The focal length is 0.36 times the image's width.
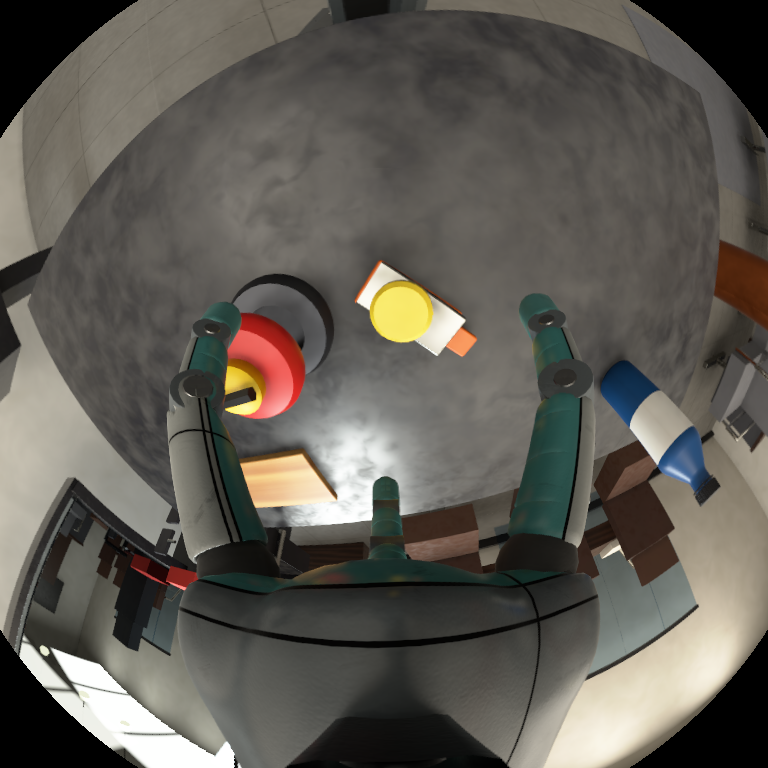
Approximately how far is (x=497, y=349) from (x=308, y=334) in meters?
0.190

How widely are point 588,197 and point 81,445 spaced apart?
250.6cm

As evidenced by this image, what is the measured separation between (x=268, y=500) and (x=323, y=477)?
12.6 centimetres

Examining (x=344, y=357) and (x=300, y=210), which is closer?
(x=300, y=210)

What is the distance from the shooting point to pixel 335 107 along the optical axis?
0.453ft

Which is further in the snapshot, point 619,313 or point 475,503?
point 475,503

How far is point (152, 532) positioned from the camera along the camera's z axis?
1.398 m

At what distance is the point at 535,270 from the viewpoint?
22.1cm

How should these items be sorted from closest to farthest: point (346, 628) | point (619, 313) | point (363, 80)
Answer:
1. point (346, 628)
2. point (363, 80)
3. point (619, 313)

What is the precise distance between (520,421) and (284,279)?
32.3cm

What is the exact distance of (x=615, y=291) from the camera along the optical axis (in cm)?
22.6

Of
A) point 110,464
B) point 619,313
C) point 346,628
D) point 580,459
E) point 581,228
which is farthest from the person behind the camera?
point 110,464

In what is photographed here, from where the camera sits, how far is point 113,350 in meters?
0.250

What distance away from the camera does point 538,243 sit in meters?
0.206

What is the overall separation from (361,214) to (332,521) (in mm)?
489

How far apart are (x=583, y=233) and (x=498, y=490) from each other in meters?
0.407

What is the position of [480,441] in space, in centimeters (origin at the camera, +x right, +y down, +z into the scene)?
(13.0, 7.7, 34.9)

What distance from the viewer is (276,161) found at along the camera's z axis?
0.534ft

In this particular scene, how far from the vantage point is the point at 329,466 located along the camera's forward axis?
370mm

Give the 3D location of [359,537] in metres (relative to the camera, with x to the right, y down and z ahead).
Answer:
(-0.232, 1.453, 2.318)

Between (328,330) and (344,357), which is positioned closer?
(328,330)

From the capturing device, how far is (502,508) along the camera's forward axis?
211.4 centimetres

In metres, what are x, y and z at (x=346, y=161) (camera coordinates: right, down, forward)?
(-0.030, -0.179, 0.169)
